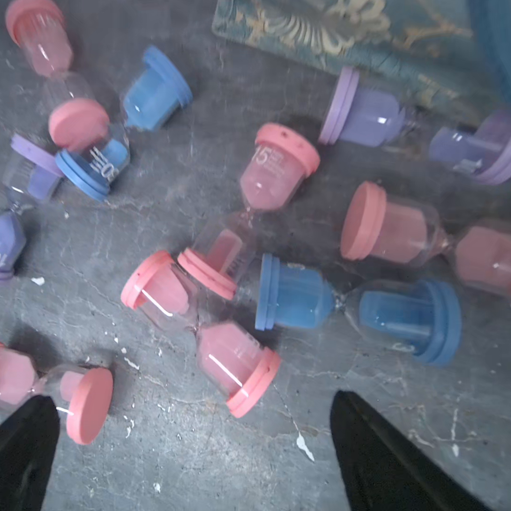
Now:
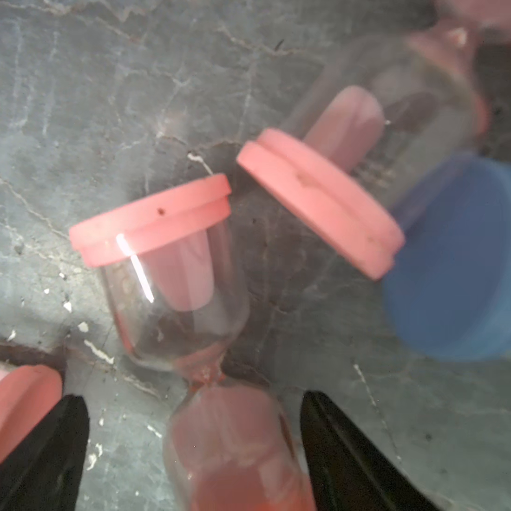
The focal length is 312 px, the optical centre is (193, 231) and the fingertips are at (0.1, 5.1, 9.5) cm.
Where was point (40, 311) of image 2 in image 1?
[102, 344]
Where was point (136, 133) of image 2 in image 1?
[147, 254]
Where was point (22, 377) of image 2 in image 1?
[95, 372]
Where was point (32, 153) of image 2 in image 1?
[101, 266]
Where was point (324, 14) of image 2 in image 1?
[219, 202]
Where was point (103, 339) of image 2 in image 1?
[133, 356]
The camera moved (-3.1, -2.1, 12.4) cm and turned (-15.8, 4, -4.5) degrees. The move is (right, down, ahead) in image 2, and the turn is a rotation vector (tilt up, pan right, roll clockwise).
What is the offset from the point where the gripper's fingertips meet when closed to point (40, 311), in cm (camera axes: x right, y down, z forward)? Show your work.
Match in image 1: (102, 344)
Lens distortion: small, but non-square pixels can throw off triangulation
Depth by eye: about 11.8 cm
Right of the camera: about -5.8 cm
Down from the camera: about 2.8 cm
From the fingertips = (right, down, depth) - fingertips = (-5.8, 2.8, 11.8) - (0.1, 5.1, 9.5) = (-5.9, -2.3, 2.3) cm
Between the fingers? no
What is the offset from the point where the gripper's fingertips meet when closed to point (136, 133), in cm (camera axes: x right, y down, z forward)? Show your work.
Match in image 1: (147, 254)
Lens distortion: small, but non-square pixels can throw off triangulation
Depth by eye: about 10.3 cm
Right of the camera: about -1.9 cm
Down from the camera: about -3.0 cm
From the fingertips = (right, down, depth) - fingertips = (-1.9, -3.0, 10.3) - (0.1, 5.1, 9.5) = (-2.0, -8.1, 0.8) cm
Between the fingers? no
